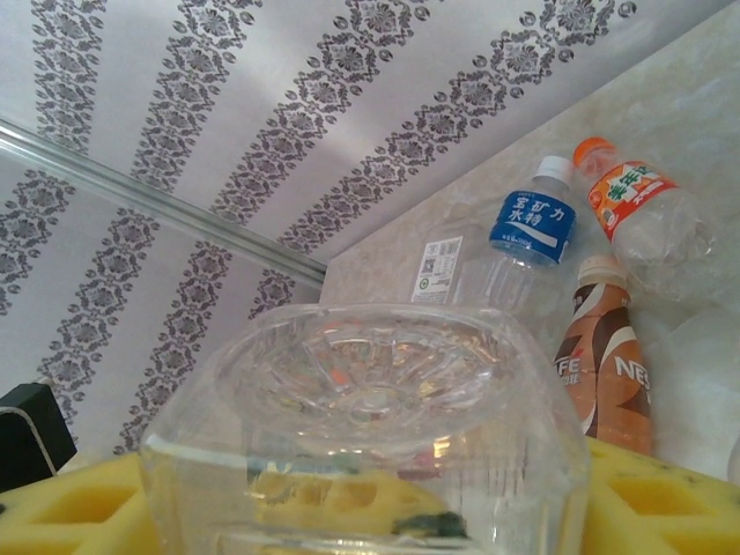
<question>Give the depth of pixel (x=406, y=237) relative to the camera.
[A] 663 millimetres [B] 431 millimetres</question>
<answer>A</answer>
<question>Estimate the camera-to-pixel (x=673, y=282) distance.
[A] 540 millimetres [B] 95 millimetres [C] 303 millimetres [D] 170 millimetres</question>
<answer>C</answer>
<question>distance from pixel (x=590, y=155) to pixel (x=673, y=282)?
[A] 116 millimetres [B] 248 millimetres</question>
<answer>A</answer>
